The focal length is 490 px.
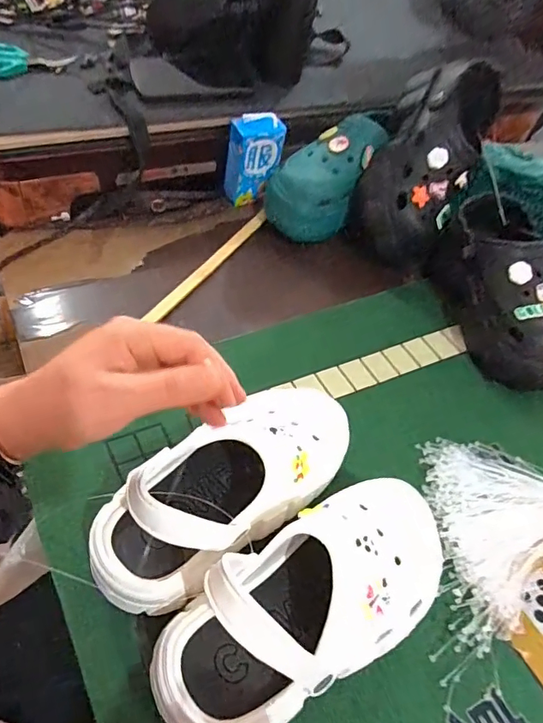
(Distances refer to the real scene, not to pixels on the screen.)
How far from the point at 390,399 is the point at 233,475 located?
231 mm

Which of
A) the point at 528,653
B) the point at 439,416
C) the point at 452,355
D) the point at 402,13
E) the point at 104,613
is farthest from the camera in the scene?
the point at 402,13

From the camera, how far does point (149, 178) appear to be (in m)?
0.689

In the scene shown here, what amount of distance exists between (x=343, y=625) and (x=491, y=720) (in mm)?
173

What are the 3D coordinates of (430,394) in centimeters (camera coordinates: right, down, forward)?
(17.0, 4.2, 57.3)

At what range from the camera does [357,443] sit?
511mm

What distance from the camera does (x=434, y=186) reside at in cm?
66.1

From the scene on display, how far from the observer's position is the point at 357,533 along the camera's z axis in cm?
34.4

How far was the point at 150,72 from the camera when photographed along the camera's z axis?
722 millimetres

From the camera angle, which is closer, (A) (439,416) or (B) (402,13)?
(A) (439,416)

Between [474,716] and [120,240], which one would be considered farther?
[120,240]

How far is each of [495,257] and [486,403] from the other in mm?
161

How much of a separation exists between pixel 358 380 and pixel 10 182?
1.623 feet

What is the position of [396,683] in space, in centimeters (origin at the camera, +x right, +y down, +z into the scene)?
(9.4, 24.6, 36.4)

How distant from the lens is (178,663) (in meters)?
0.293

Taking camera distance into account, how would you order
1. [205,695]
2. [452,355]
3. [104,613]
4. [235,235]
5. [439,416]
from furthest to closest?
[235,235], [452,355], [439,416], [104,613], [205,695]

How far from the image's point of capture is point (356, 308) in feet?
2.060

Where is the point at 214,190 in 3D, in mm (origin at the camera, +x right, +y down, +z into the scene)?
(-88, -238, 729)

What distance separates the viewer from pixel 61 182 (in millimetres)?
631

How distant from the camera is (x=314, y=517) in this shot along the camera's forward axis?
1.098ft

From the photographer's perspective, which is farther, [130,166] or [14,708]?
[130,166]

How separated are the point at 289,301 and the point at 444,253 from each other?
0.627 feet

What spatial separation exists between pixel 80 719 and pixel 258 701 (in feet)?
0.757
